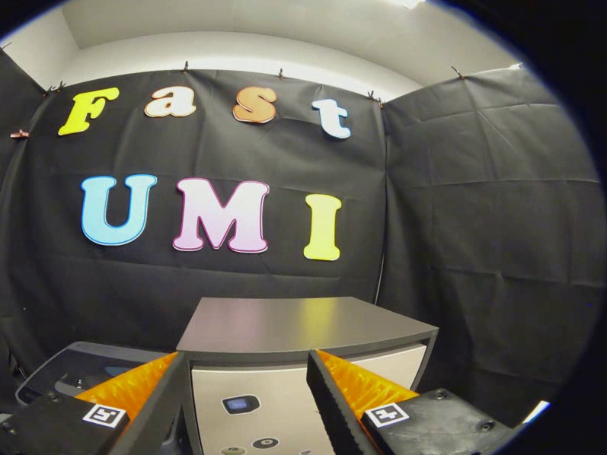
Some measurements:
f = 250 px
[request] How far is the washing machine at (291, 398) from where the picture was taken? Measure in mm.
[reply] 232
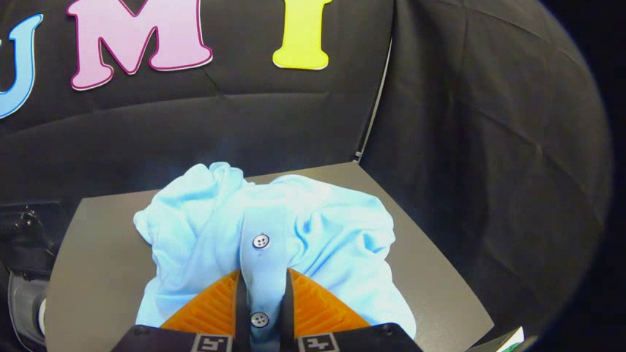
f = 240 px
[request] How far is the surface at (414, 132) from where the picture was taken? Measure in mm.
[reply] 662
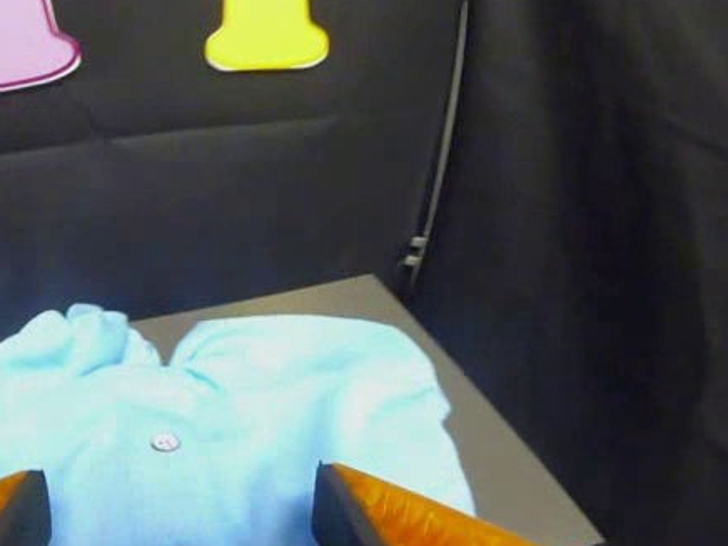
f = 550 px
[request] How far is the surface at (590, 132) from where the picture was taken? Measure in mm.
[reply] 625
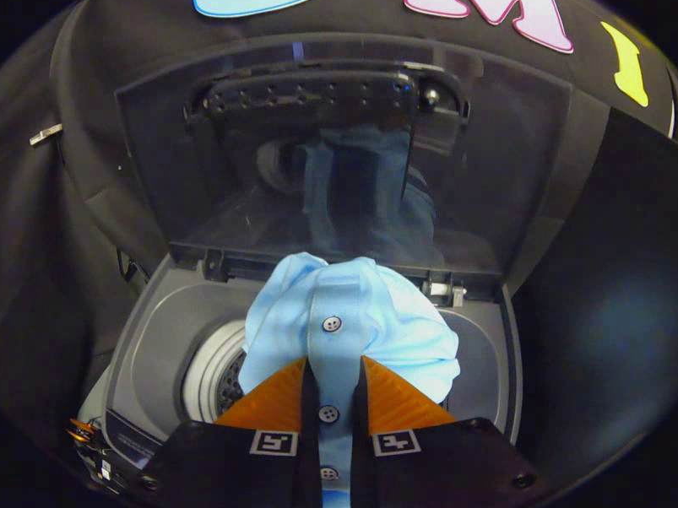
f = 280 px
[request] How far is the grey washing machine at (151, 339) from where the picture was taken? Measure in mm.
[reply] 226
